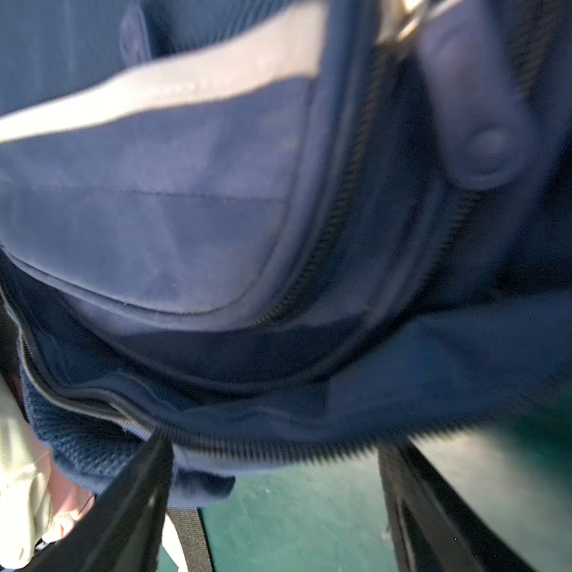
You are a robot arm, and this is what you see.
How far does the backpack near <217, 146> lie from the point of view of this shot in cm? Round it. approximately 7 centimetres
So if I just push forward from here, do I pass within 5 centimetres of the backpack near <217, 146>? Return a boolean. false
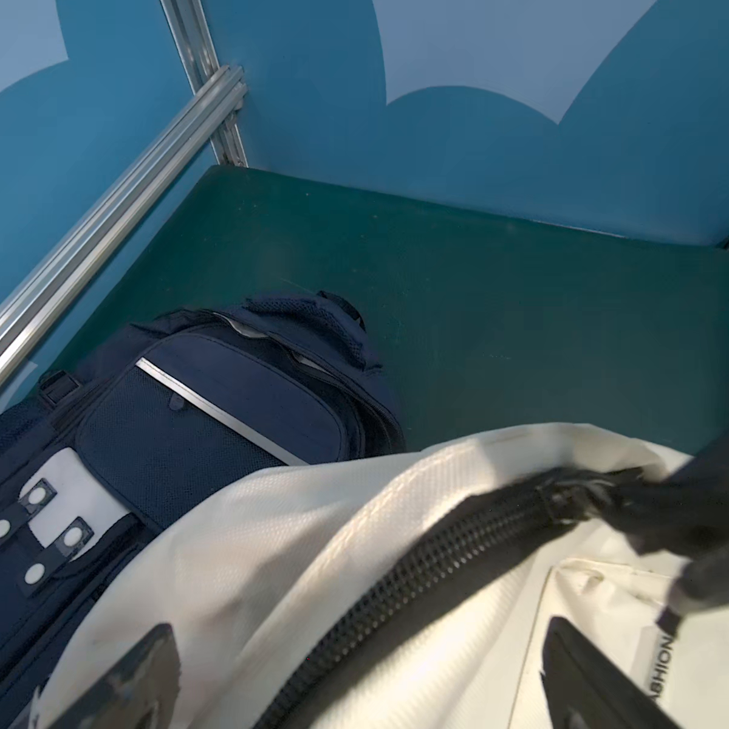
How far does the grey reflective strip near <147, 366> lie from the point of view of this shot in cm? Round it. approximately 37 centimetres
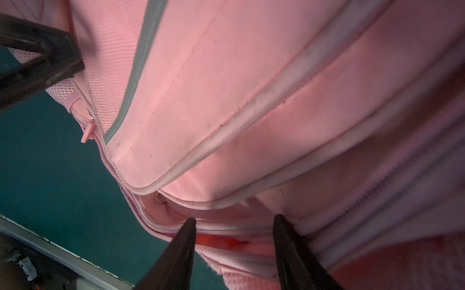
How far does the smooth grey strip near <143, 45> lie from the point of view of this shot in cm? Round it. approximately 8 centimetres
